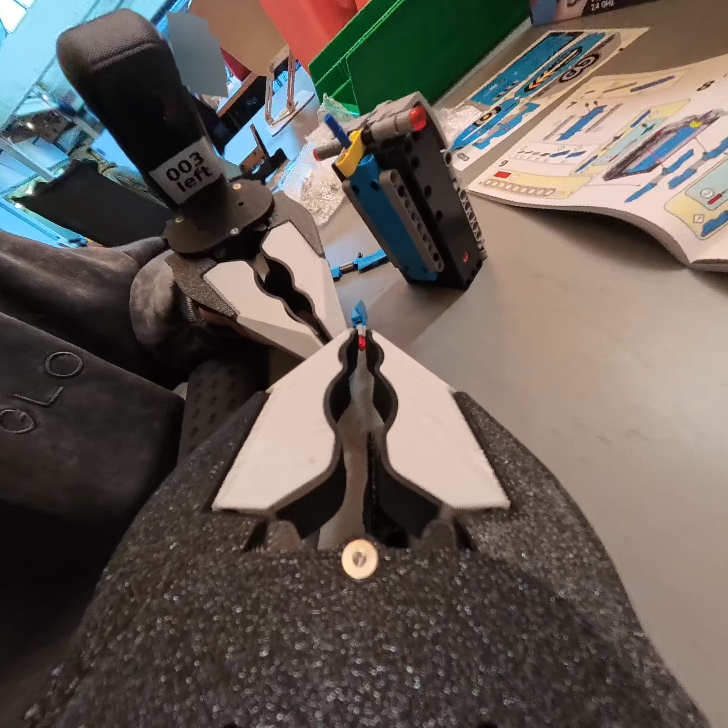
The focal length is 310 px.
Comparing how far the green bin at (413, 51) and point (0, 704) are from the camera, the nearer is point (0, 704).
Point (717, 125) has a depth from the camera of 153 mm.
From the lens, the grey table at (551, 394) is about 152 mm away.
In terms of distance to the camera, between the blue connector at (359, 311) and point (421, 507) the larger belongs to the blue connector at (359, 311).
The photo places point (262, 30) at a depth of 839 mm.
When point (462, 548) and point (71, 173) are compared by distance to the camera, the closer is point (462, 548).
